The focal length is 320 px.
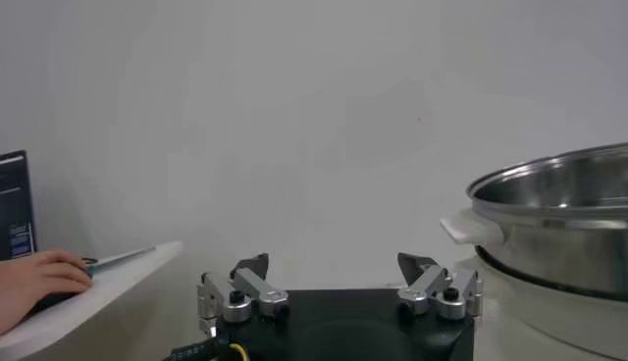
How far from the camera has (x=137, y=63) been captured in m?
0.661

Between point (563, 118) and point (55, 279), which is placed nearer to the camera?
point (55, 279)

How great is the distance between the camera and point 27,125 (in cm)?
69.2

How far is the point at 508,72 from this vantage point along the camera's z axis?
24.32 inches

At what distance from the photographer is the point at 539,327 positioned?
30.8 centimetres

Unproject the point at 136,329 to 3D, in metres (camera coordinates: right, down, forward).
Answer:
(-0.409, 0.330, 0.724)

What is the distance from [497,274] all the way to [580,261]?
0.090 m

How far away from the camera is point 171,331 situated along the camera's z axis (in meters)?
0.722

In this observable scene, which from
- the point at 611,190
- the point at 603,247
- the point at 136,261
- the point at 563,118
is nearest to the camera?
the point at 603,247

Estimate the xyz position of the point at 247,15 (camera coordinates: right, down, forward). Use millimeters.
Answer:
(-138, -335, 638)

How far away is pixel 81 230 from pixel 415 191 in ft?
2.394

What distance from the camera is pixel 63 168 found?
696mm

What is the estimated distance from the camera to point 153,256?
21.28 inches

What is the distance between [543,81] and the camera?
0.614 m

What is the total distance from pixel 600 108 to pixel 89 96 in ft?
3.360

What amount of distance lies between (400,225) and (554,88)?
1.292ft

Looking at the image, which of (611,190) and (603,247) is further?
(611,190)

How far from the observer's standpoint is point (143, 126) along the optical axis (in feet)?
2.215

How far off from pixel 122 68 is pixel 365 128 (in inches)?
20.45

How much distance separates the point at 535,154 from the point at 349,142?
1.200ft

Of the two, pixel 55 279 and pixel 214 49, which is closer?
pixel 55 279

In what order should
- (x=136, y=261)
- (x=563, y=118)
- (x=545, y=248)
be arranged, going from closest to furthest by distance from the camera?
1. (x=545, y=248)
2. (x=136, y=261)
3. (x=563, y=118)

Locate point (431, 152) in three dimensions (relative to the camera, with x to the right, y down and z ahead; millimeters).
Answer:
(229, -62, 646)
